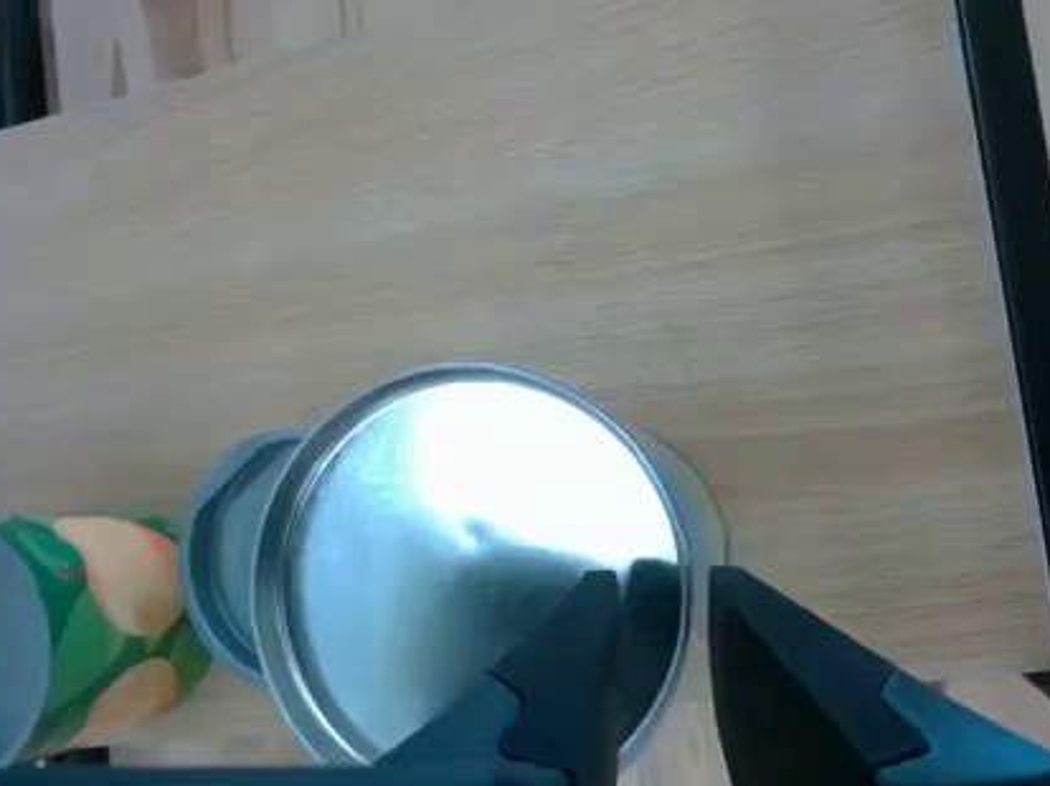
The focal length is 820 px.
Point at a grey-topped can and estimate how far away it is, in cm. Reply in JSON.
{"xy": [234, 490], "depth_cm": 20.9}
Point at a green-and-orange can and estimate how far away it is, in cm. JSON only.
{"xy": [13, 642], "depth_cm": 19.1}
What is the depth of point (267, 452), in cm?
20.8
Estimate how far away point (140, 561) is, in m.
0.219
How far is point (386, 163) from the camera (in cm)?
23.7
